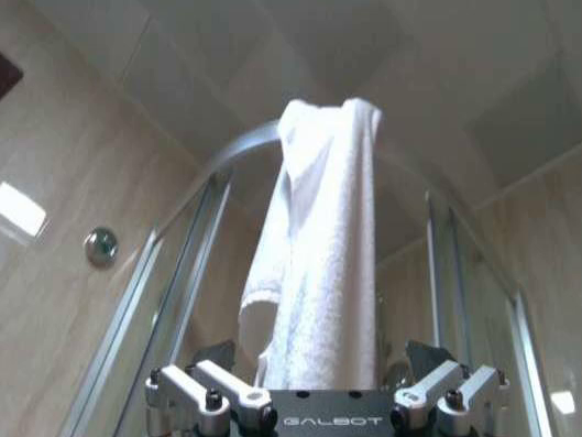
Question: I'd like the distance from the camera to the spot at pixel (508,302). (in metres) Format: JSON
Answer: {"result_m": 0.990}

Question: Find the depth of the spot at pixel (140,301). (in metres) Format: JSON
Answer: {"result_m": 1.088}

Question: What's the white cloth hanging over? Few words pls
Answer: the curved metal rail

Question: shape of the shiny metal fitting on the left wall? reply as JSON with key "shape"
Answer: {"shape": "round"}

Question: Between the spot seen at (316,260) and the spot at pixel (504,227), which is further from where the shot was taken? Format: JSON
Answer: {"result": "spot at pixel (504,227)"}

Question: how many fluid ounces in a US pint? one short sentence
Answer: A US pint is 16 US fluid ounces.

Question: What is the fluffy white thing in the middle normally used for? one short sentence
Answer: It's used for drying off after washing.

